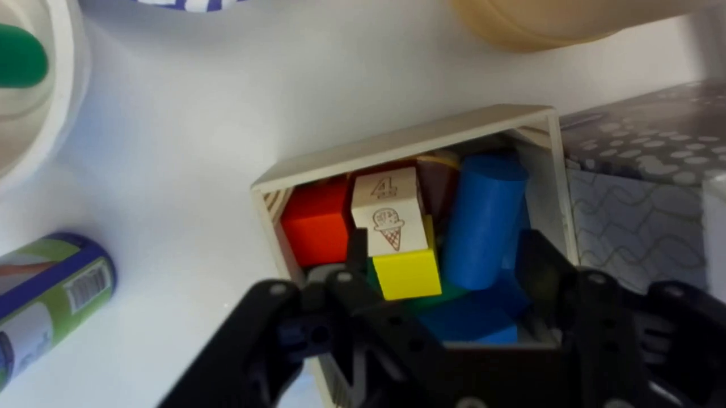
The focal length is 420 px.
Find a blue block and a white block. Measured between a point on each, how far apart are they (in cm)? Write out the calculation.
Blue block: at (492, 180), depth ~ 18.3 cm
White block: at (387, 205), depth ~ 18.1 cm
Gap in the image plane ~ 4.8 cm
Depth gap = 18.3 - 18.1 = 0.2 cm
Distance = sqrt(gap in the image plane**2 + depth gap**2) = sqrt(4.8**2 + 0.2**2) = 4.8 cm
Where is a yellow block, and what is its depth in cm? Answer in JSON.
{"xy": [406, 271], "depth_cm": 19.5}
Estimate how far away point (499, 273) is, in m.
0.221
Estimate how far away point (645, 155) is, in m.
0.148
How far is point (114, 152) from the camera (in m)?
0.228
